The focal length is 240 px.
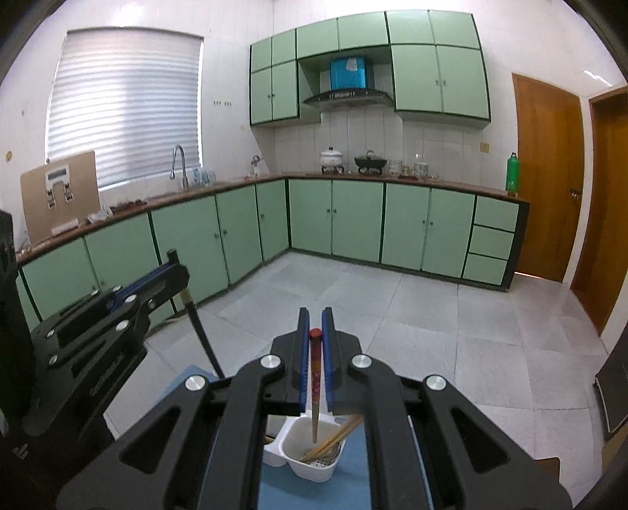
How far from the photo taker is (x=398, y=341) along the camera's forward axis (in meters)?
1.238

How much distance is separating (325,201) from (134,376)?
197.6 centimetres

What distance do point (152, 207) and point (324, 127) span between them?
77.24 inches

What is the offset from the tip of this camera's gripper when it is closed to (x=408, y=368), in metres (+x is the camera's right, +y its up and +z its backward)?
(0.469, -0.522, -0.920)

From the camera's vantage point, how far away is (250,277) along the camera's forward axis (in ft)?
6.490

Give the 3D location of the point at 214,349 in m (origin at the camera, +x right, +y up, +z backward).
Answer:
(-0.560, -0.519, -1.201)

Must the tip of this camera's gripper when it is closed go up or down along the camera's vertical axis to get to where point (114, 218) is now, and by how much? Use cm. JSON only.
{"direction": "up", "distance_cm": 24.1}

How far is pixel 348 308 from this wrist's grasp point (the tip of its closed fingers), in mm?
1482

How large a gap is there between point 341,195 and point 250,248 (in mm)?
887

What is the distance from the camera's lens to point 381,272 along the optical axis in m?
2.005

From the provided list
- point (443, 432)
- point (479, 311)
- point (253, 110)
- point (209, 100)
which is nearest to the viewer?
point (443, 432)

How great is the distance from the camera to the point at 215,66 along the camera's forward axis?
167.0 centimetres

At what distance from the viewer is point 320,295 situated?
171.7cm

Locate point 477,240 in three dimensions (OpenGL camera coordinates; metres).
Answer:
(1.249, 0.127, -1.552)

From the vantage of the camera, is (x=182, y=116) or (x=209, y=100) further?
(x=209, y=100)

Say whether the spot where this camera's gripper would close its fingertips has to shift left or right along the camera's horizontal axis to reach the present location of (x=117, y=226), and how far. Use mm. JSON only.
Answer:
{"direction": "left", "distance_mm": 1060}

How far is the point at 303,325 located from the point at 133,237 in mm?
1399

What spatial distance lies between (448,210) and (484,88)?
1.072 metres

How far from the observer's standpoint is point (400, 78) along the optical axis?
1442 mm

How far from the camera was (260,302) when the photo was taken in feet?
5.417

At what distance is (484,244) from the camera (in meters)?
1.532

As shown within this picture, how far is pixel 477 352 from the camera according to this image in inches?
41.59

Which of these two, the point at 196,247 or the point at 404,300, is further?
the point at 404,300

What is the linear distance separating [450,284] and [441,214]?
58.4 cm

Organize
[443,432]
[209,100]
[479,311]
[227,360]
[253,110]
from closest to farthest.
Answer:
1. [443,432]
2. [227,360]
3. [479,311]
4. [209,100]
5. [253,110]

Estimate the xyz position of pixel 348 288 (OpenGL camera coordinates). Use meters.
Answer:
(0.252, -0.239, -1.795)
